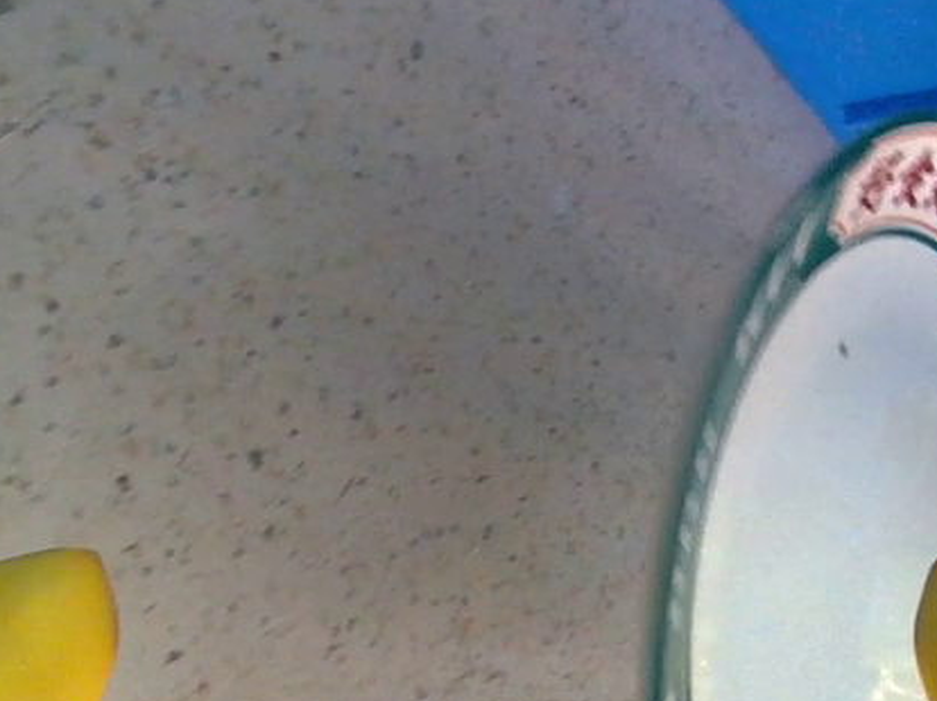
Tell me whether the plate located at (863, 487) is left or right of the end effector. Right
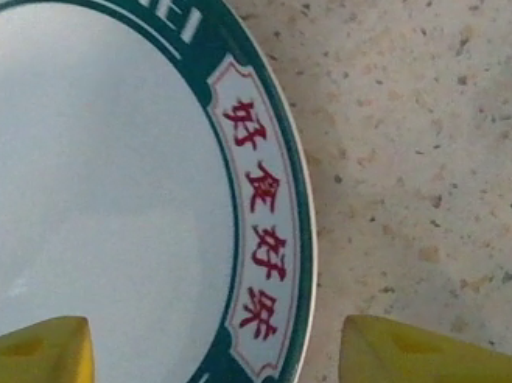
Tell me whether the green-rimmed plate located at (64, 193) is left or right of the end effector. Left
